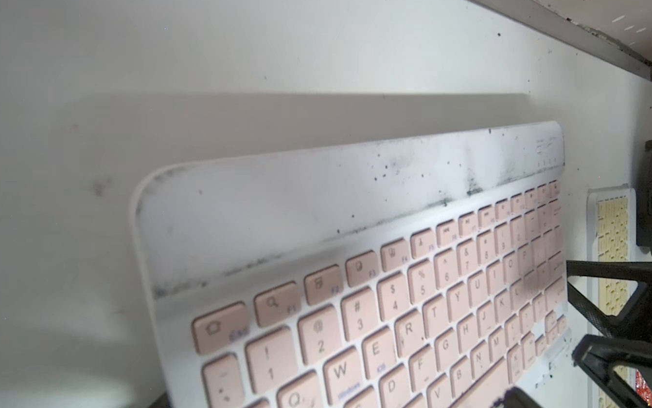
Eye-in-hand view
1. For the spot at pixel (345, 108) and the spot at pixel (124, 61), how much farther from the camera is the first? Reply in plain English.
That's about 4.1 cm.
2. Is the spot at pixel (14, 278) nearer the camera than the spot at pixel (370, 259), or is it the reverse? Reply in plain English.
The closer one is the spot at pixel (14, 278).
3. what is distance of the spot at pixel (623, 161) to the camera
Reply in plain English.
I'd estimate 35.8 cm.
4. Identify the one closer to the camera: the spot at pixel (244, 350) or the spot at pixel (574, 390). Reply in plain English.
The spot at pixel (244, 350) sits closer.
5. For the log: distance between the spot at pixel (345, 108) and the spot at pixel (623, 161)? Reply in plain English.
Just about 40.2 cm.
